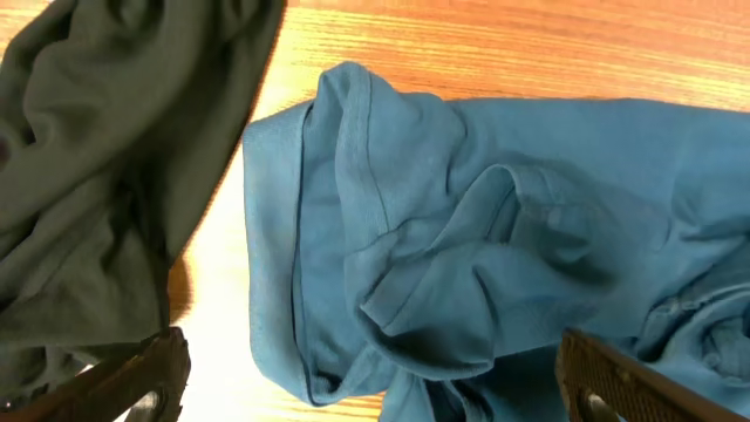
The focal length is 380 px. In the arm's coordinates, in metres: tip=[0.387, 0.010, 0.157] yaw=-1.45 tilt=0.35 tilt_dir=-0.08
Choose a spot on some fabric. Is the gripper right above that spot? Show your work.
Fabric: at (475, 224)
Where the gripper would land: (357, 242)
Gap right in the image ≈ 0.073 m
Gap up in the image ≈ 0.009 m
Image right, in the arm's axes = (cos(yaw), sin(yaw)) = (cos(-1.45), sin(-1.45)) = (0.121, -0.993)
Image up, in the arm's axes = (-sin(yaw), cos(yaw)) = (0.993, 0.121)
Move = gap right · image right + gap up · image up = 0.073 · (0.121, -0.993) + 0.009 · (0.993, 0.121) = (0.018, -0.071) m
Goal = tip + move = (0.387, 0.010) + (0.018, -0.071) = (0.405, -0.061) m
Length of the move = √(0.018² + (-0.071)²) = 0.073 m
Lined up (within 0.02 m)? 0.073 ≥ 0.02, so no
